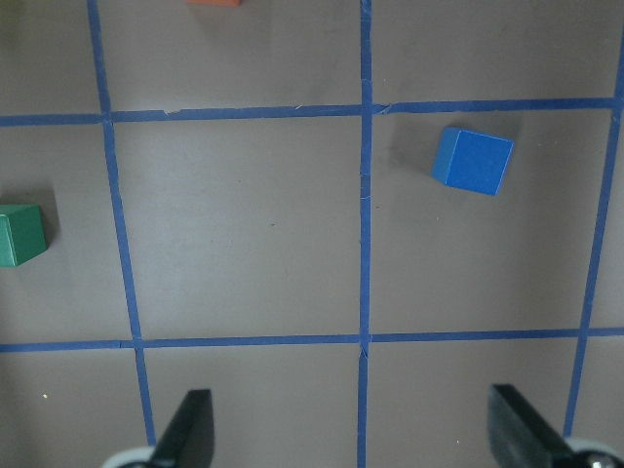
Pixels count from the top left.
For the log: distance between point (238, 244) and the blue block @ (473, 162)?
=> A string stretched from point (238, 244) to the blue block @ (473, 162) would measure 23.7 centimeters.
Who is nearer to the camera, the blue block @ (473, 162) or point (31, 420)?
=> Between the blue block @ (473, 162) and point (31, 420), the lens is nearest to the blue block @ (473, 162).
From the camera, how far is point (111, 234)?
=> From the viewpoint of this photo, point (111, 234) is 46.0 centimeters away.
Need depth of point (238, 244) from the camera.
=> The scene depth at point (238, 244) is 46.3 centimeters.
